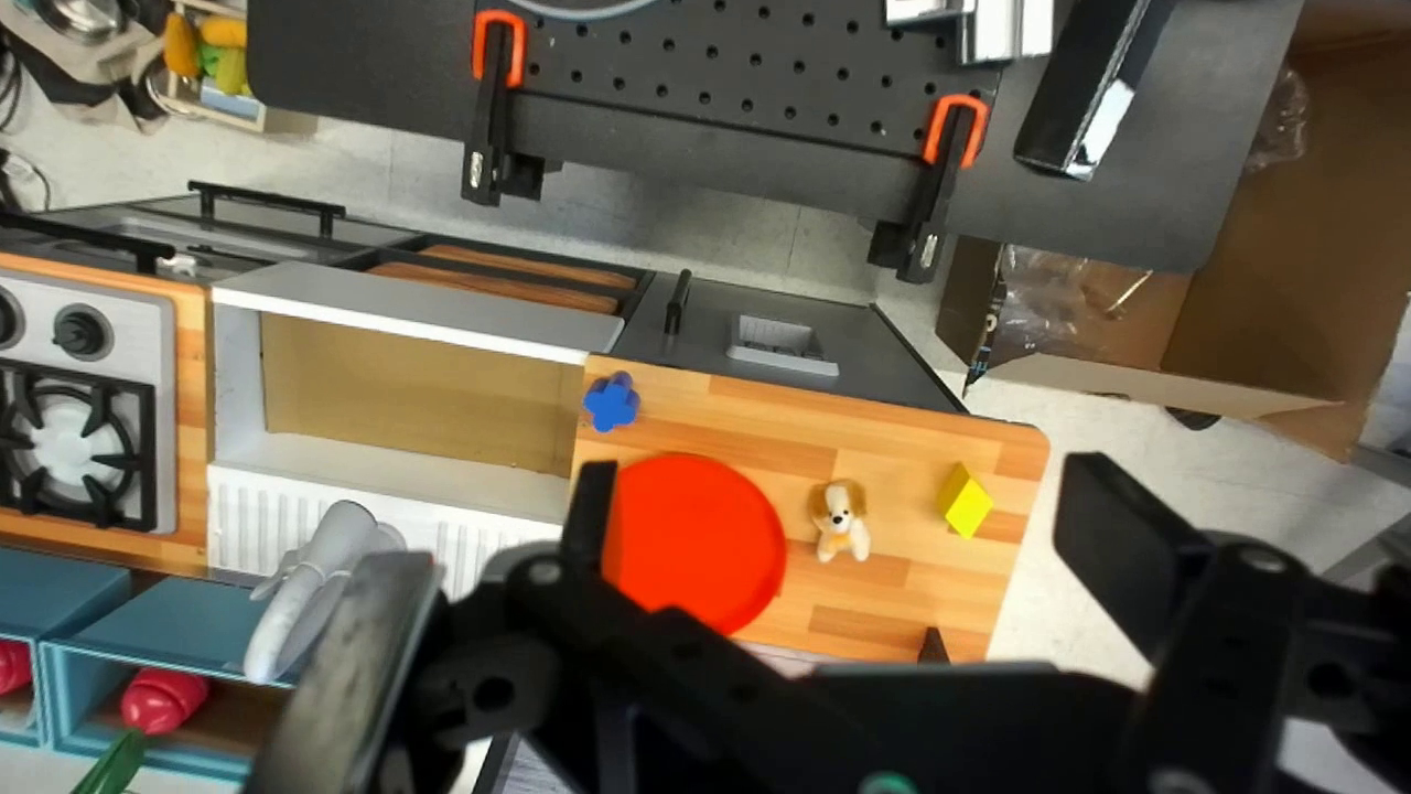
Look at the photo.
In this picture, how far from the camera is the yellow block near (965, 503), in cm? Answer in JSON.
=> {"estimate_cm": 64.7}
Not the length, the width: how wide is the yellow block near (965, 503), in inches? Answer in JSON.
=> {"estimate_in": 1.7}
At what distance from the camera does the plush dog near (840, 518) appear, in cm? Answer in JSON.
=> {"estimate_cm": 66.9}
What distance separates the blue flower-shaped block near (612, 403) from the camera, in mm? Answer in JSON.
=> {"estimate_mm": 648}
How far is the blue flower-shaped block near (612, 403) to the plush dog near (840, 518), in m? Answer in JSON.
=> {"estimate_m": 0.211}
